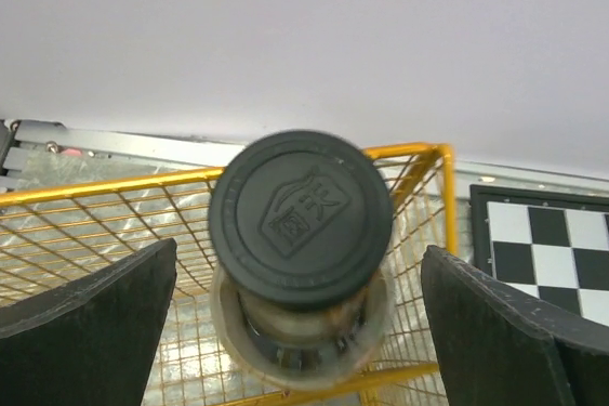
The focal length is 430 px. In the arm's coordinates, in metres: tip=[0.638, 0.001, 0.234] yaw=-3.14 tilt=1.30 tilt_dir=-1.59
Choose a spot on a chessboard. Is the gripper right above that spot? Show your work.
Chessboard: pixel (583, 253)
Where the gripper would land: (297, 252)
Offset right in the image ≈ 0.253 m
Offset up in the image ≈ 0.064 m
Image right, in the arm's axes = (cos(yaw), sin(yaw)) = (cos(-3.14), sin(-3.14)) = (-1.000, -0.002)
Image up, in the arm's axes = (-sin(yaw), cos(yaw)) = (0.002, -1.000)
Move = offset right × image right + offset up × image up = 0.253 × (-1.000, -0.002) + 0.064 × (0.002, -1.000) = (-0.253, -0.065) m
Goal = tip + move = (0.638, 0.001) + (-0.253, -0.065) = (0.385, -0.064) m
Distance to move = √((-0.253)² + (-0.065)²) = 0.261 m
Lined up (within 0.02 m)? 0.261 ≥ 0.02, so no
